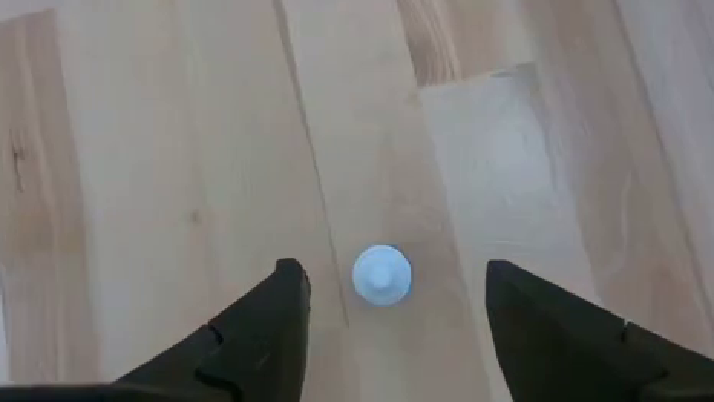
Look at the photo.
Tell me which of the point at (285, 376) and the point at (469, 168) sits nearer to the lens. Reply in plain English.
The nearer to the camera, of the point at (285, 376) and the point at (469, 168), is the point at (285, 376).
Estimate depth: the point at (95, 280). Reply in plain English.
The camera sees the point at (95, 280) at a depth of 19.2 cm.
Give an estimate of the distance between the point at (285, 376) and the point at (684, 240). Reply in plain English.
The distance from the point at (285, 376) to the point at (684, 240) is 15.9 cm.
Depth to the point at (684, 240), please. Reply in plain English.
The range from the camera to the point at (684, 240) is 17.7 cm.
Give me the range from the camera to the point at (472, 207). Reply in plain English.
From where the picture was taken, the point at (472, 207) is about 18.4 cm away.
How far off is the point at (19, 195) from whoever took this picture? Reply in plain English.
The photo places the point at (19, 195) at a depth of 19.8 cm.
